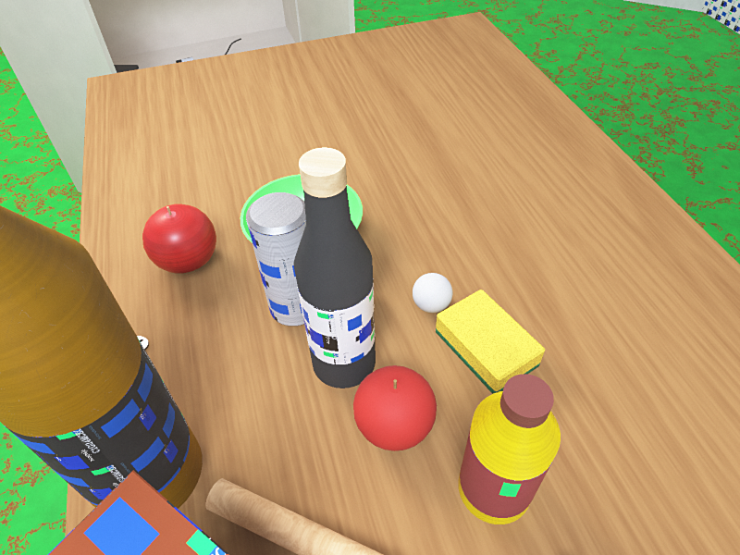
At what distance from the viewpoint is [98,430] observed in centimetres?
33.3

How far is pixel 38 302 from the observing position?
26.8 cm

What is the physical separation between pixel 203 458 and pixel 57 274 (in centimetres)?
24.8

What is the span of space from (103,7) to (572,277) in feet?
5.32

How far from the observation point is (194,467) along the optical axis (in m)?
0.45

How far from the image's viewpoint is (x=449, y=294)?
0.55 m

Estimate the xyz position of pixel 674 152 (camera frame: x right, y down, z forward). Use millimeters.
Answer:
(998, -410, 1841)

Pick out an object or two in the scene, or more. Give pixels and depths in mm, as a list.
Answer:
- sponge (488, 340): 509 mm
- bottle (334, 276): 403 mm
- can (277, 252): 476 mm

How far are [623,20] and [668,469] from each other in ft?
8.34

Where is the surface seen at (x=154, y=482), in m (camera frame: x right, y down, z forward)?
(-0.154, 0.146, 0.402)

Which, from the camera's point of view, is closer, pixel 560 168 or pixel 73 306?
pixel 73 306

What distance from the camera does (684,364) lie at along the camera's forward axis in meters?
0.52

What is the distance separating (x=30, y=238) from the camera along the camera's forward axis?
0.888 ft

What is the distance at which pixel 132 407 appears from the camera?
13.68 inches

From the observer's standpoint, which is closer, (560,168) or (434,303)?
(434,303)

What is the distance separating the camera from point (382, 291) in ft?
1.93

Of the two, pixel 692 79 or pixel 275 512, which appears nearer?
pixel 275 512

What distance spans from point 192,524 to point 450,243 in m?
0.44
